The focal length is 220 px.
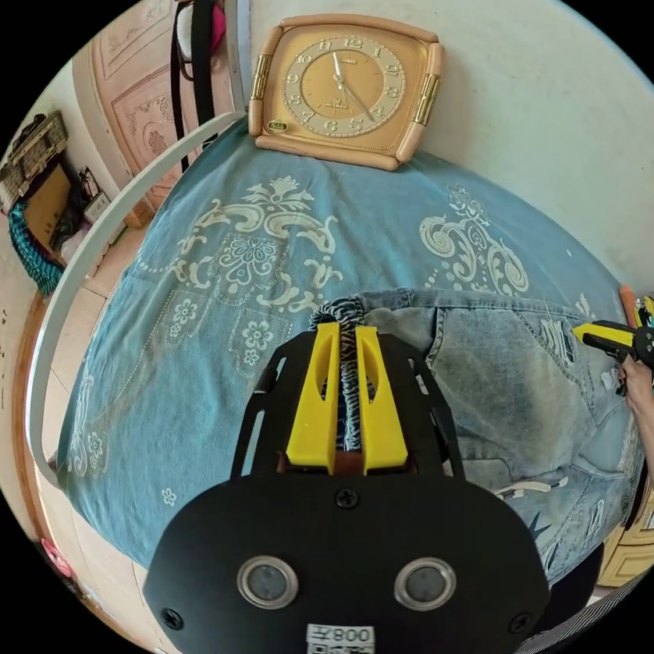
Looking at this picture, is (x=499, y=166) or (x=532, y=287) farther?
(x=499, y=166)

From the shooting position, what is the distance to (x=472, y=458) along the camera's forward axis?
0.19m

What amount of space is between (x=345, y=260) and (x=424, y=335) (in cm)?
15.0

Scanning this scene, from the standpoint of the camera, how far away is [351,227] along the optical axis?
32.8 cm

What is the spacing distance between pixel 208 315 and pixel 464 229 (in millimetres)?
460

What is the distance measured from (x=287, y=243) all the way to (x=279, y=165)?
0.775ft

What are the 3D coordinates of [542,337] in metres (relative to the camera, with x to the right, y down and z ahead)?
(0.374, 0.015, 0.263)

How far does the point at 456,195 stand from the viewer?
38.4 cm

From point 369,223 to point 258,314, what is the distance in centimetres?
22.6

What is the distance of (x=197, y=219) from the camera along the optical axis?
1.071ft

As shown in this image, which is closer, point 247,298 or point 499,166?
point 247,298

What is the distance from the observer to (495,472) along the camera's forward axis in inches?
7.10

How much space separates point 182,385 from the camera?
232 millimetres

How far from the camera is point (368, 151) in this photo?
38.5 cm

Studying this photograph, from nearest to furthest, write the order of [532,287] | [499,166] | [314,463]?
[314,463] → [532,287] → [499,166]

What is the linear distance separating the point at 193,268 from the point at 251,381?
0.639 ft

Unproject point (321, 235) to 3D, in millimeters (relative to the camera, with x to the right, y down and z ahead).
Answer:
(-9, -140, 320)

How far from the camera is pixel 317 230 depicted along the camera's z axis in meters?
0.32

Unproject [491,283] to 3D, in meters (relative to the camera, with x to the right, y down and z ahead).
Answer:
(0.279, -0.077, 0.305)

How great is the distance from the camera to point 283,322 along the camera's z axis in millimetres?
267

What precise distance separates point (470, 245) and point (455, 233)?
0.04 metres

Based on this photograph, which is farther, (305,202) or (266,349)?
(305,202)

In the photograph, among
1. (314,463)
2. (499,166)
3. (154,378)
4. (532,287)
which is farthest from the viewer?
(499,166)
